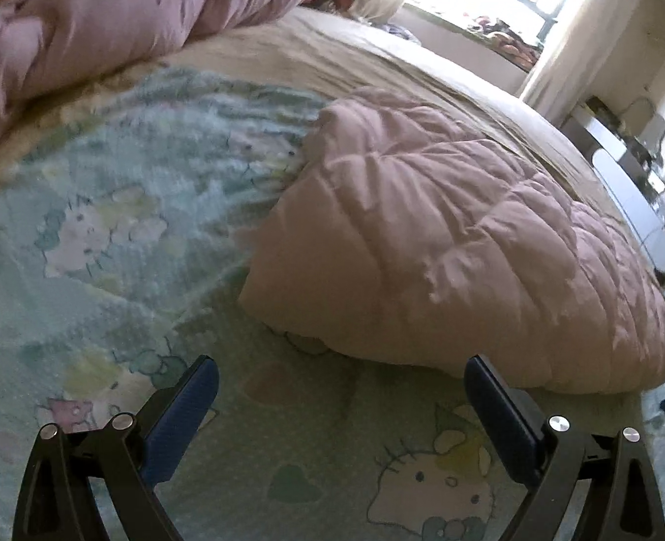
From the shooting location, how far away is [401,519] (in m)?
0.131

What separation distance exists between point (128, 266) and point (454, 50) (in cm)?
279.8

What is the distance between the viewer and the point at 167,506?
0.103 m

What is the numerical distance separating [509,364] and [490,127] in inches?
25.59

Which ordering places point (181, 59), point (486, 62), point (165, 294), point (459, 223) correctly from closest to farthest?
point (459, 223), point (165, 294), point (181, 59), point (486, 62)

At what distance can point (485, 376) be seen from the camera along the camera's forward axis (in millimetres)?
89

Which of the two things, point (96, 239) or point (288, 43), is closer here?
point (96, 239)

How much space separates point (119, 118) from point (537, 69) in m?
2.839

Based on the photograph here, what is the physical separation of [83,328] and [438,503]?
0.256m

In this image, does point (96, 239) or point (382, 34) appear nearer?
point (96, 239)

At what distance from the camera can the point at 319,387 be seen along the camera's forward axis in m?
0.173

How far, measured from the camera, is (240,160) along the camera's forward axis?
0.287 m

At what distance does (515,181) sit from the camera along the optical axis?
0.734ft

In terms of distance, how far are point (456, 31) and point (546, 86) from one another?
2.922ft

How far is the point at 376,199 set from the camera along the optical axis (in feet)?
0.454

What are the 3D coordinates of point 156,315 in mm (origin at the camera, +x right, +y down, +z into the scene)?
(-114, 28, 171)

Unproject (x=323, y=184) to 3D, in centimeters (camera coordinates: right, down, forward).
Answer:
(-0.4, -4.0, 13.7)

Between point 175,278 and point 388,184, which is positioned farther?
point 175,278

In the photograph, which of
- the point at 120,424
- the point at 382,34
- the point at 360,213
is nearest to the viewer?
the point at 120,424

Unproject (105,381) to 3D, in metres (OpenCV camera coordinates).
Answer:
(-0.136, 0.065, 0.134)

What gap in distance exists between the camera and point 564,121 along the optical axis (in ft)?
6.347

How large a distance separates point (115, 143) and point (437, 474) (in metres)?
0.426

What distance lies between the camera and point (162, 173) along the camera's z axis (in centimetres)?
25.1
